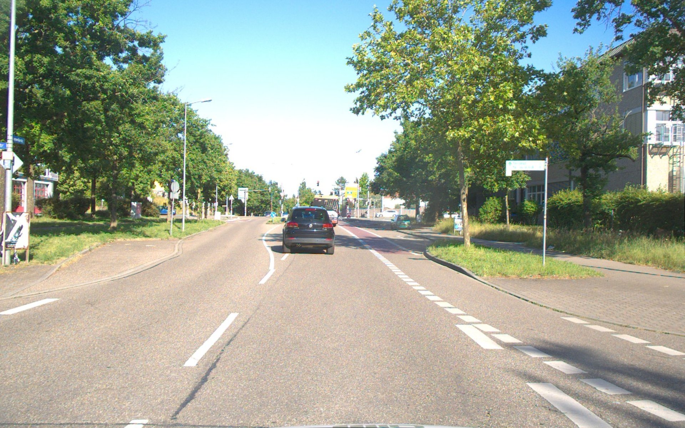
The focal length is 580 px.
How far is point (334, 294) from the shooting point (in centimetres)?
1087

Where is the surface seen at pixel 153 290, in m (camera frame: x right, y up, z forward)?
(-3.81, -1.48, 11.25)

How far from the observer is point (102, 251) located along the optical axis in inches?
802

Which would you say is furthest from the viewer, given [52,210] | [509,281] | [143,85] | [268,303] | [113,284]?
[52,210]

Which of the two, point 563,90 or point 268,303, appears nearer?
point 268,303

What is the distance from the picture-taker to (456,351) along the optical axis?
6.61 meters

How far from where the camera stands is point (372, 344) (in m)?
6.89

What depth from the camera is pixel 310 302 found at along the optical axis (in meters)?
9.83

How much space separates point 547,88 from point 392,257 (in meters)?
7.71

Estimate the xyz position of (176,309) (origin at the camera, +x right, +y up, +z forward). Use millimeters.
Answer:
(-2695, -1483, 9067)

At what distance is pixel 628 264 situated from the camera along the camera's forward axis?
17.1 meters

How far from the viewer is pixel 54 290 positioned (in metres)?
11.2

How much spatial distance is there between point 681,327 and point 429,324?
3.69m

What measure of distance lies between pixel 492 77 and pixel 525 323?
10711 mm

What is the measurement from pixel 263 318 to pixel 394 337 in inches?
83.9

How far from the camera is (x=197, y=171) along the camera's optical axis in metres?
43.3

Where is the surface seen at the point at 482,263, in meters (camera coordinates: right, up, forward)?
(3.86, -1.43, 16.53)

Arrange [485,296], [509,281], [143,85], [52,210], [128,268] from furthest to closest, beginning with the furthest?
[52,210]
[143,85]
[128,268]
[509,281]
[485,296]

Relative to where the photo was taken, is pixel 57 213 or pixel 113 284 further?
pixel 57 213

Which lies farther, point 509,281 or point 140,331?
point 509,281

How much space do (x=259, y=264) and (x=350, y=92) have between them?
21.9 feet

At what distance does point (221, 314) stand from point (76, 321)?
1989mm

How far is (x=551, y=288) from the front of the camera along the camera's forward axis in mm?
12286
